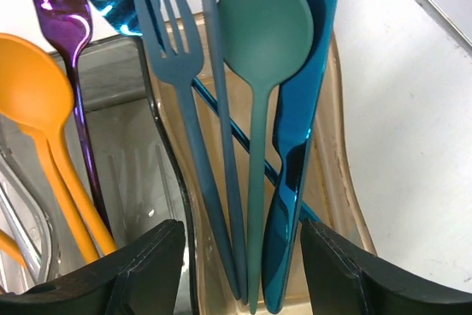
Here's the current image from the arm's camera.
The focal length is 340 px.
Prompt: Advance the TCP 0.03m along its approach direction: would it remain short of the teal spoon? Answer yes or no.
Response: yes

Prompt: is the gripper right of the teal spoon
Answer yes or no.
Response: no

